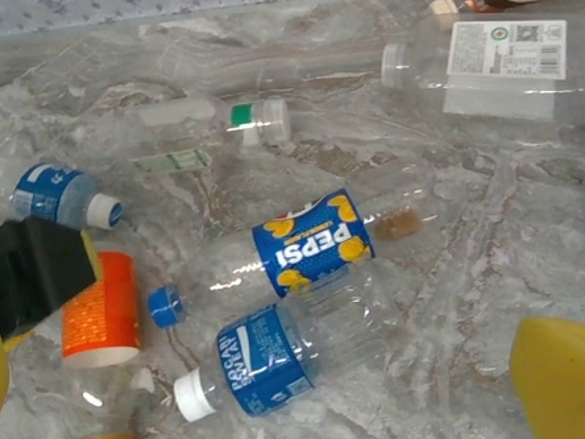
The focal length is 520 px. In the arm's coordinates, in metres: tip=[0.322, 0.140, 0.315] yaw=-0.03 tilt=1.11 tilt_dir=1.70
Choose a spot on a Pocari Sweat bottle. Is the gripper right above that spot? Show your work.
Pocari Sweat bottle: pixel (279, 352)
Where the gripper would land: below the image
Gap right in the image ~ -0.059 m
Gap up in the image ~ 0.065 m
Image right, in the arm's axes = (cos(yaw), sin(yaw)) = (cos(-0.03), sin(-0.03)) = (1.000, -0.030)
Image up, in the arm's axes = (-sin(yaw), cos(yaw)) = (0.030, 1.000)
Move = gap right * image right + gap up * image up = -0.059 * (1.000, -0.030) + 0.065 * (0.030, 1.000) = (-0.057, 0.067) m
Target = tip + move = (0.322, 0.140) + (-0.057, 0.067) = (0.265, 0.207) m
Distance to move = sqrt((-0.057)**2 + 0.067**2) = 0.088 m
Lined up (within 0.02 m)? 0.088 >= 0.02, so no
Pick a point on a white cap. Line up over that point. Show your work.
White cap: pixel (191, 401)
Where the gripper would land: below the image
Gap right in the image ~ -0.126 m
Gap up in the image ~ 0.044 m
Image right, in the arm's axes = (cos(yaw), sin(yaw)) = (cos(-0.03), sin(-0.03)) = (1.000, -0.030)
Image up, in the arm's axes = (-sin(yaw), cos(yaw)) = (0.030, 1.000)
Move = gap right * image right + gap up * image up = -0.126 * (1.000, -0.030) + 0.044 * (0.030, 1.000) = (-0.125, 0.048) m
Target = tip + move = (0.322, 0.140) + (-0.125, 0.048) = (0.197, 0.188) m
Distance to move = sqrt((-0.125)**2 + 0.048**2) = 0.134 m
Lined up already (within 0.02 m)? 0.134 >= 0.02, so no
